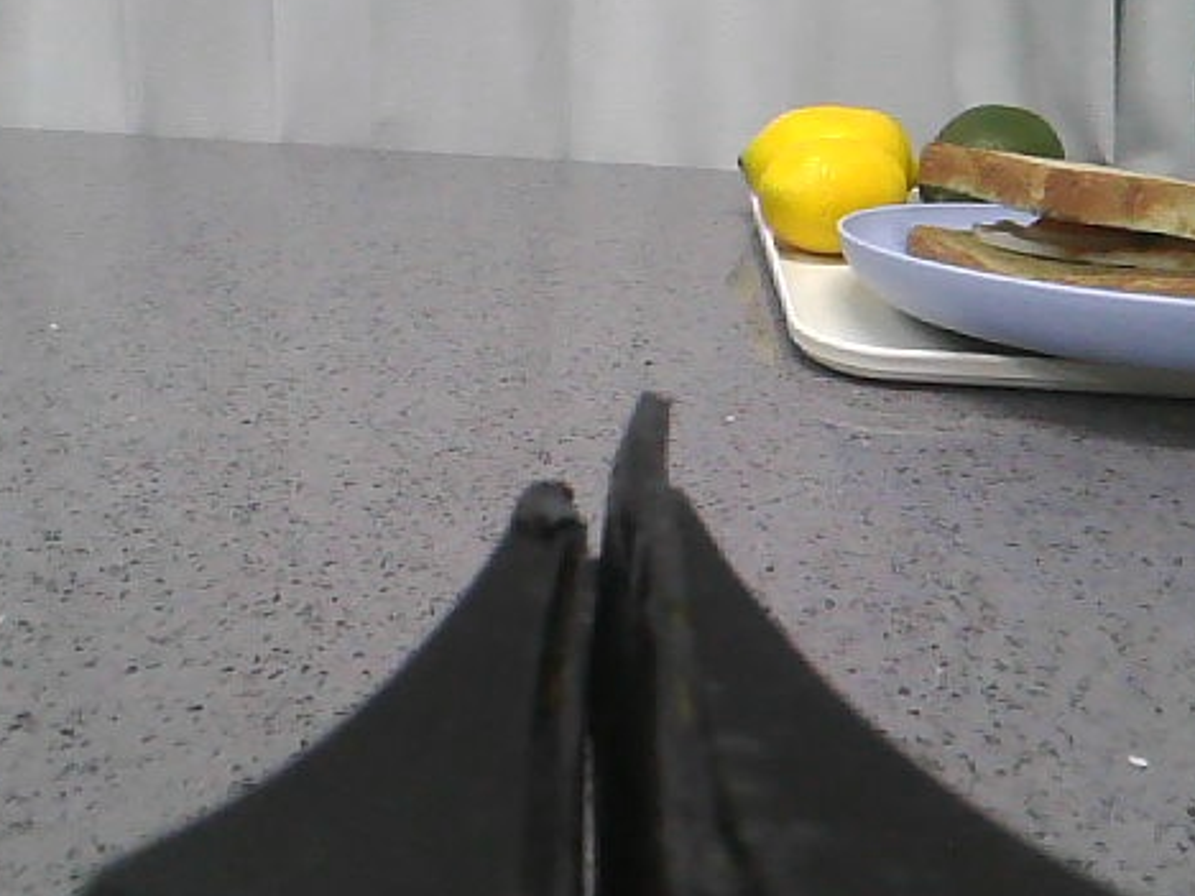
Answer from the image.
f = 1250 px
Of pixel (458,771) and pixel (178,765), pixel (178,765) is lower.
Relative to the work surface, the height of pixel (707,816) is 4.9 inches.
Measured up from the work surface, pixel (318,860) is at 5.0 inches.
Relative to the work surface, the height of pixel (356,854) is 5.0 inches.
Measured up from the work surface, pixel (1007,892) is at 5.0 inches.
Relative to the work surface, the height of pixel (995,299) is 1.7 inches.
